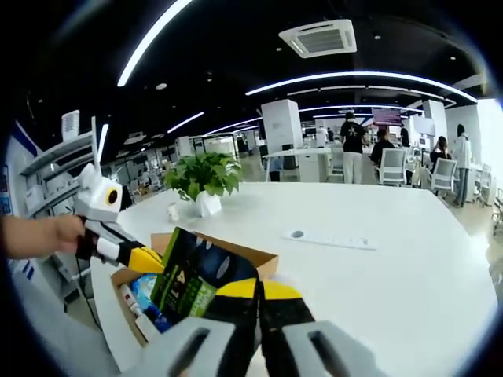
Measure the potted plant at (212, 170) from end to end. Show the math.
True span: about 29.2 cm
Opposite edges: (184, 200), (228, 154)
Apparent span = sqrt((228 - 184)^2 + (200 - 154)^2) = 64 px
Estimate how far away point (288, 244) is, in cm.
46.2
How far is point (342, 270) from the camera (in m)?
0.32
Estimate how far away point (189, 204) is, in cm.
100.2
